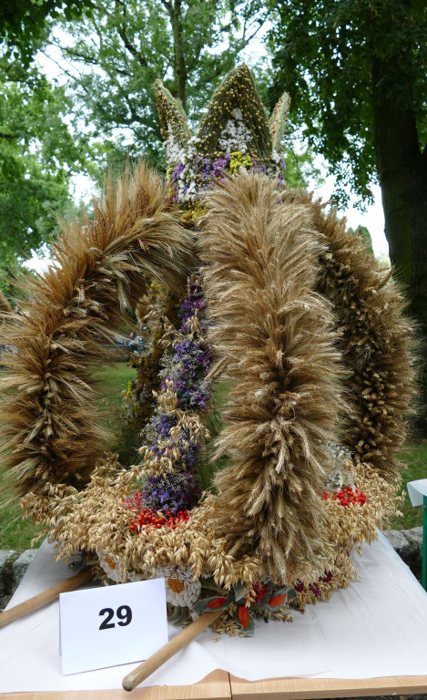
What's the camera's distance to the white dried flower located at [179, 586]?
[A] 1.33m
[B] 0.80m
A
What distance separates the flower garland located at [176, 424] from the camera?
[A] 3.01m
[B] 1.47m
B
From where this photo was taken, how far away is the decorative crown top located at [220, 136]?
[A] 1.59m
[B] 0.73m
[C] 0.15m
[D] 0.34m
A
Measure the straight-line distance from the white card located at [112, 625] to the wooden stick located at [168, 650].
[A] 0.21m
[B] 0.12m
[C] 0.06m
B
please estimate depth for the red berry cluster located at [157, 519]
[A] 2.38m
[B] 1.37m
B
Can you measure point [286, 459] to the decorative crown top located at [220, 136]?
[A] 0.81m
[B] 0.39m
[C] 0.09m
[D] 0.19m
A
